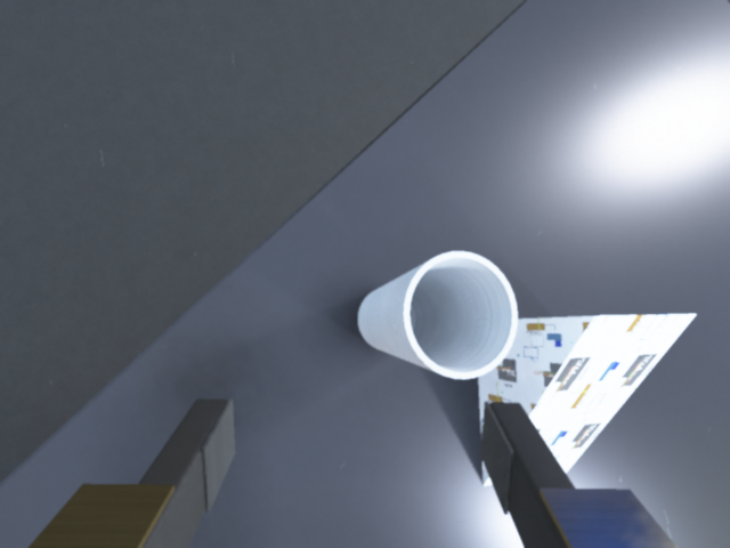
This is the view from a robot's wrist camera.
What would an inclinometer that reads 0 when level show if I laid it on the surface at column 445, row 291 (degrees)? approx. 85 deg
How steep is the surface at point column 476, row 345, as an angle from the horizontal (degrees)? approx. 85 deg
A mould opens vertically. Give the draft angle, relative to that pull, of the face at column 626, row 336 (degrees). approx. 45 deg
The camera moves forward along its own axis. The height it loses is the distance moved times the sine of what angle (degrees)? approx. 71 deg
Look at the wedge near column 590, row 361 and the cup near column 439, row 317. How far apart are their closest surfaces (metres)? approx. 0.039 m
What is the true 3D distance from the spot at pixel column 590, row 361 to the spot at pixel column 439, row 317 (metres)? approx. 0.094 m
